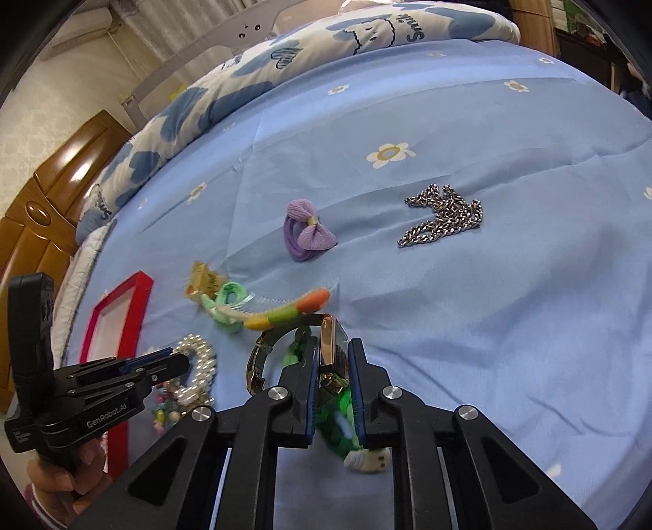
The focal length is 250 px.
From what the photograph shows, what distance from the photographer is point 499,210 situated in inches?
6.03

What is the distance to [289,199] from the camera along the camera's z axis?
249mm

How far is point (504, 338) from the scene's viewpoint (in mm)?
111

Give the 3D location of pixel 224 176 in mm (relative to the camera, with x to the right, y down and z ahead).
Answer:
(-175, -170, 360)

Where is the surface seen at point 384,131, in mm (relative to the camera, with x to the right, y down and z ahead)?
(63, -178, 259)

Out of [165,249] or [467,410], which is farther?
[165,249]

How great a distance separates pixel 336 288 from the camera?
174 mm

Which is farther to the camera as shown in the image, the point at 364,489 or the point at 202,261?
the point at 202,261

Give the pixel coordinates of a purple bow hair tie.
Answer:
(306, 232)

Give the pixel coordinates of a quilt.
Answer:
(245, 69)

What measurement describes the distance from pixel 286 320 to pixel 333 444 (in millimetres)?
73

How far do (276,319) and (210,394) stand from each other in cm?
9.6

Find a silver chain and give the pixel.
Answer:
[444,218]

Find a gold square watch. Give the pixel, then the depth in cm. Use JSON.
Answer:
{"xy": [332, 347], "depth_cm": 11.7}

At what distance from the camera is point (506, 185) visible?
0.16m

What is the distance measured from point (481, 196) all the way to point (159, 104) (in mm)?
1850

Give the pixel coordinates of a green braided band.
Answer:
(338, 416)

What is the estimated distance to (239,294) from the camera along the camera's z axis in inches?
7.90

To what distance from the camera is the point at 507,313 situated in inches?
4.55

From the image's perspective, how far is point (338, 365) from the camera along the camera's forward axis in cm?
11.4

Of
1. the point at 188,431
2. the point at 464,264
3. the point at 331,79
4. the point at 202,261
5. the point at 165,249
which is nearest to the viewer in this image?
the point at 188,431

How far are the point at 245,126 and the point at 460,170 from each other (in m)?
0.50
